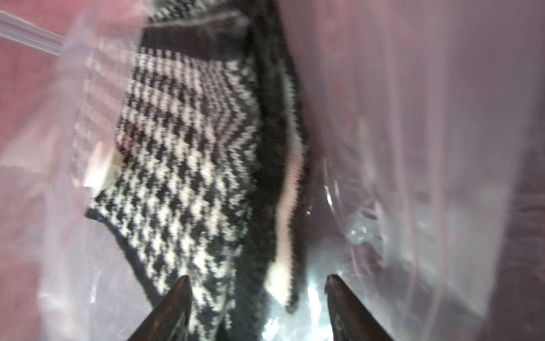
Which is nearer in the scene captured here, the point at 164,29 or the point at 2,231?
the point at 164,29

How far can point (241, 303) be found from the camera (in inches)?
5.31

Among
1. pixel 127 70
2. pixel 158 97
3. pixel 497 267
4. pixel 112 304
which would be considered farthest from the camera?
pixel 112 304

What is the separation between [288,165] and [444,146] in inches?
2.61

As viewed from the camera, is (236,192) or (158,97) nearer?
(236,192)

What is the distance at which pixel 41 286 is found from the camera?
18.51 inches

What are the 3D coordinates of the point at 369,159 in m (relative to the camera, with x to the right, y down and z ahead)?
(0.044, -0.005, 0.104)

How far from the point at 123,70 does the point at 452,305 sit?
0.303 m

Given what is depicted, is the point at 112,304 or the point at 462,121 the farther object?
the point at 112,304

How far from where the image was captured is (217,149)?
136 mm

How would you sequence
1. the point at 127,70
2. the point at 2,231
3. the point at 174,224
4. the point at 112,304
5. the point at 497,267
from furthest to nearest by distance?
the point at 2,231, the point at 112,304, the point at 127,70, the point at 174,224, the point at 497,267

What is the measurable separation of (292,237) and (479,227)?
0.075m

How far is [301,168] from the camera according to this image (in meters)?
0.119

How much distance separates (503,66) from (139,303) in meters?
0.306

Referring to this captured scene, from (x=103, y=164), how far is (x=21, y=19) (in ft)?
1.677

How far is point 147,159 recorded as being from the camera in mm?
186

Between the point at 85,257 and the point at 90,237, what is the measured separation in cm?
3.4

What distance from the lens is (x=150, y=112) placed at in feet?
0.612

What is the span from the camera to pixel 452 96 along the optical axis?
0.089 metres

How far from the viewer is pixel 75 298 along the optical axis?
1.091 feet

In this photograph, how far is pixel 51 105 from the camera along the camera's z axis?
48.5 centimetres

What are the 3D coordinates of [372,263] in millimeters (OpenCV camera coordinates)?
(45, 39, 103)

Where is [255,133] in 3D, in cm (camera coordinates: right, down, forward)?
(-1.0, -1.9, 12.0)
